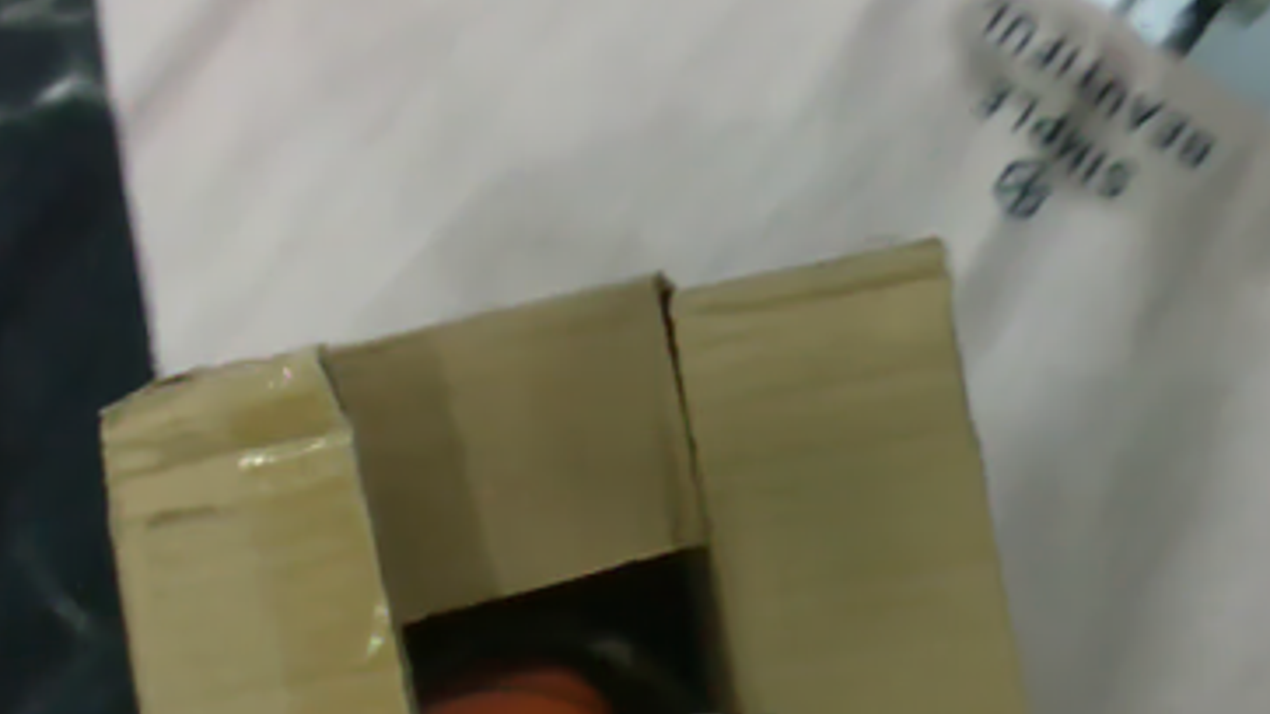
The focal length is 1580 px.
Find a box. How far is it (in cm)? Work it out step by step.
Position in the image: (411, 477)
Endpoints: (128, 626), (985, 513)
Apparent size = √((985 − 128)² + (626 − 513)²) = 864 px
True size ≈ 16.3 cm
Depth = focal length × true size ÷ apparent size = 1580 × 16.3 ÷ 864 = 29.8 cm
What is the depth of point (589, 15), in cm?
47.1
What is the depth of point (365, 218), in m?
0.456
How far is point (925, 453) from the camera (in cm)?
30.5
